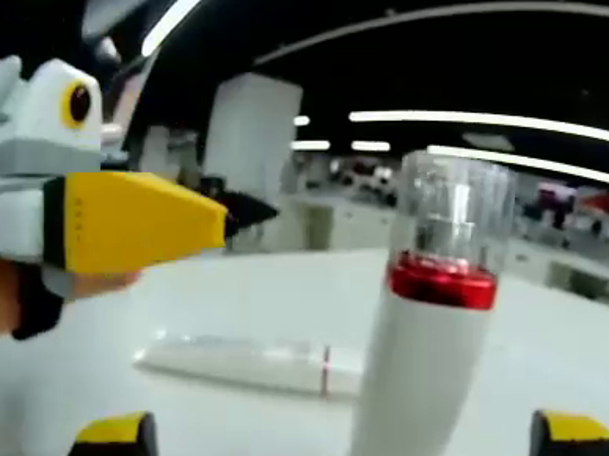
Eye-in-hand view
Q1. Checking: how far is the tube at (255, 364) from my camera right now? Round it.
A1. 0.2 m

Q2. Which is closest to the camera between the spot at pixel (325, 32) and the spot at pixel (383, 185)?
A2. the spot at pixel (325, 32)

Q3. So how far away from us is the spot at pixel (193, 133) in this picture? Round it.
A3. 4.7 m

Q4. Estimate the camera's range to the spot at pixel (247, 77). Round it.
A4. 4.4 m

Q5. Quick one: depth of the spot at pixel (444, 112)? Round it.
A5. 4.2 m

Q6. How far off is the spot at pixel (518, 249) from whoever took this picture? Round it.
A6. 1.9 m

Q7. Estimate, in the real 3D scene, the distance from the tube at (255, 364) to the spot at pixel (325, 32). Round it.
A7. 3.8 m

